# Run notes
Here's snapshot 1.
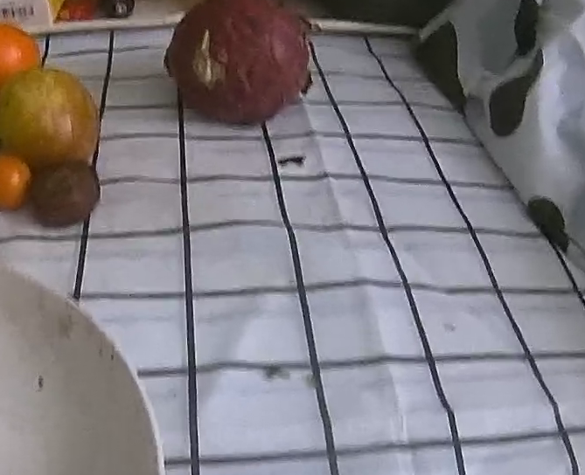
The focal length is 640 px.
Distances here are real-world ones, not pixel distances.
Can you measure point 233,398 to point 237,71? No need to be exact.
The distance from point 233,398 to point 237,71 is 18 cm.
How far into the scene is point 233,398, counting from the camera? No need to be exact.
Point 233,398 lies at roughly 23 cm from the camera.
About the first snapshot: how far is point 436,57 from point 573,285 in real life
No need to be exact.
The distance from point 573,285 to point 436,57 is 20 cm.
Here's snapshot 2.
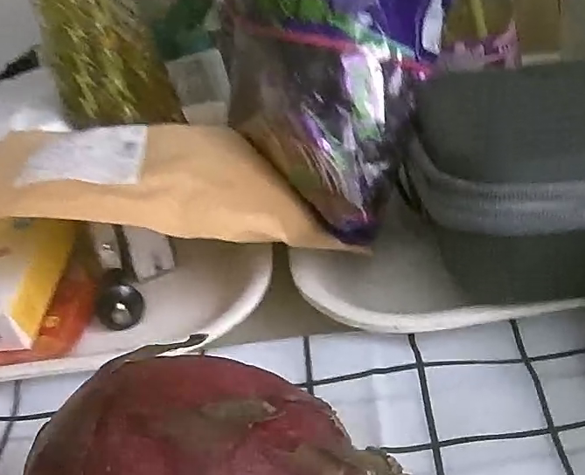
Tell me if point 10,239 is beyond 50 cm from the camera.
No
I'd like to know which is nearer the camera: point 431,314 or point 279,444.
Of point 431,314 and point 279,444, the lower depth value goes to point 279,444.
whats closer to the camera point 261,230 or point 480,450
Between point 261,230 and point 480,450, the one that comes first in depth is point 480,450.
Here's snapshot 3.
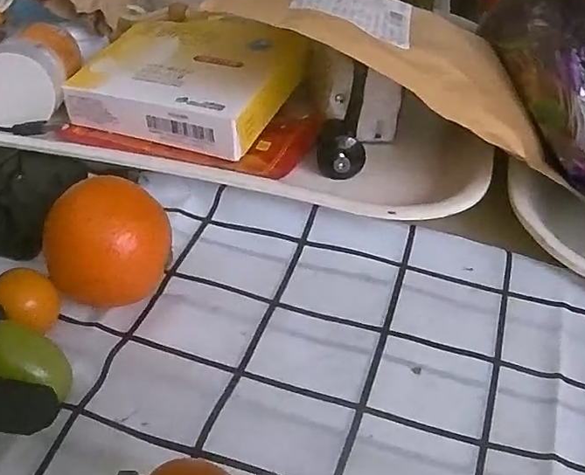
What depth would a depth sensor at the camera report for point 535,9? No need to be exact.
From the viewpoint of this photo, point 535,9 is 33 cm away.
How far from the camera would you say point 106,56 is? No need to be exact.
The distance from the camera to point 106,56 comes out to 37 cm.
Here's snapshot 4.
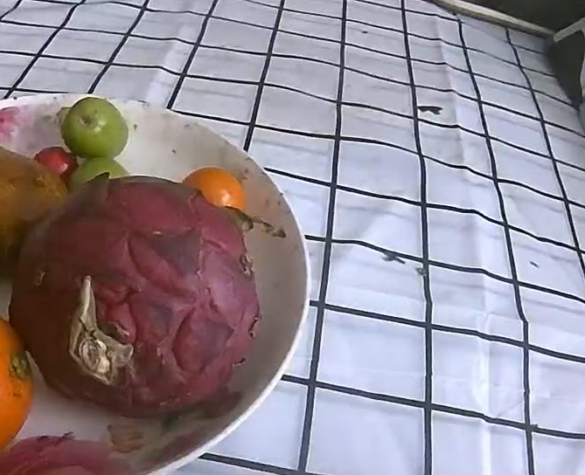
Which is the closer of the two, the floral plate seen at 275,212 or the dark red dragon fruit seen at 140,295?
For the floral plate seen at 275,212 versus the dark red dragon fruit seen at 140,295, closer to the camera is the dark red dragon fruit.
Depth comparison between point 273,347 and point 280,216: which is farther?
Out of point 273,347 and point 280,216, the one further from the camera is point 280,216.
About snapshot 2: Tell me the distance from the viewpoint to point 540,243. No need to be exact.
The z-distance from the camera to point 540,243 is 24 cm.
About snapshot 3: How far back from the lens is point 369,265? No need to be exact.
The estimated depth of point 369,265 from the camera is 29 cm.
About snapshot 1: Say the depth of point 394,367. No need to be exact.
From where the picture was taken, point 394,367 is about 25 cm away.
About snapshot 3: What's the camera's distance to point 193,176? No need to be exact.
Seen from the camera, point 193,176 lies at a depth of 31 cm.
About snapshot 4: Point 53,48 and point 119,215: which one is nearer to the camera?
Of point 53,48 and point 119,215, the shallower in depth is point 119,215.
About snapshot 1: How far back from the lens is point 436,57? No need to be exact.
In camera coordinates, point 436,57 has a depth of 44 cm.
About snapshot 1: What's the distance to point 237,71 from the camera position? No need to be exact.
The z-distance from the camera to point 237,71 is 34 cm.
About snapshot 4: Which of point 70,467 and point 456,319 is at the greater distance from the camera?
Ranking point 70,467 and point 456,319 by depth, the farther comes out as point 456,319.
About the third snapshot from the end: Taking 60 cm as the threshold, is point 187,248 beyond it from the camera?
No
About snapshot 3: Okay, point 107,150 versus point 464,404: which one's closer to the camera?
Between point 107,150 and point 464,404, the one more in the foreground is point 464,404.
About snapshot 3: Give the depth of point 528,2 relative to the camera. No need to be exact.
The camera sees point 528,2 at a depth of 33 cm.
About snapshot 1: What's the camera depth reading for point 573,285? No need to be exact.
In camera coordinates, point 573,285 has a depth of 30 cm.
